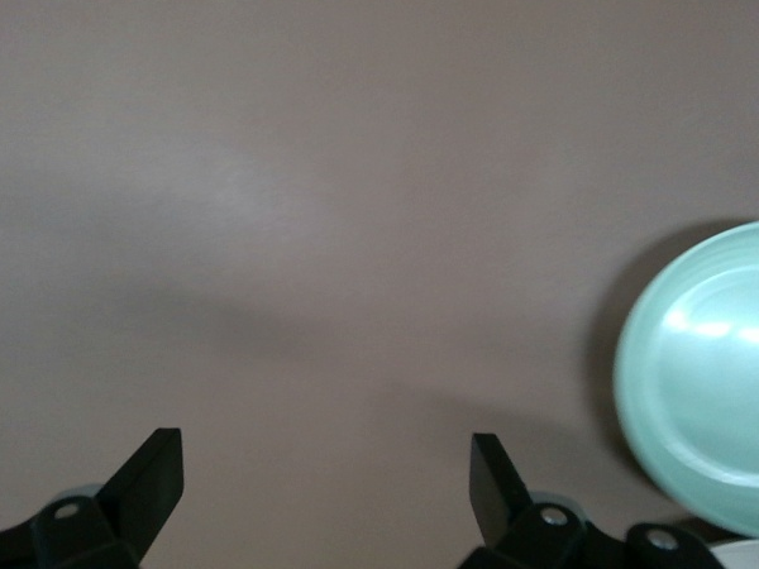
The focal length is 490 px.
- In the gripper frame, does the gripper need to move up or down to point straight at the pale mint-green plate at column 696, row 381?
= down
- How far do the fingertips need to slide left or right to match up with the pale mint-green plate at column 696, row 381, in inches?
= 9.3 right
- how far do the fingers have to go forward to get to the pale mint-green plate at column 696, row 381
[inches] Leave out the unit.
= 6.2
